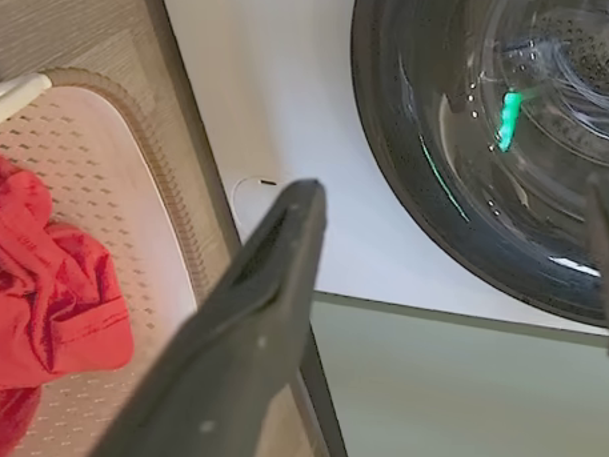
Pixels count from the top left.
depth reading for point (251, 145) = 70 cm
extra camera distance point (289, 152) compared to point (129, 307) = 11 cm
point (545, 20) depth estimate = 48 cm
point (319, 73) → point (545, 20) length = 21 cm
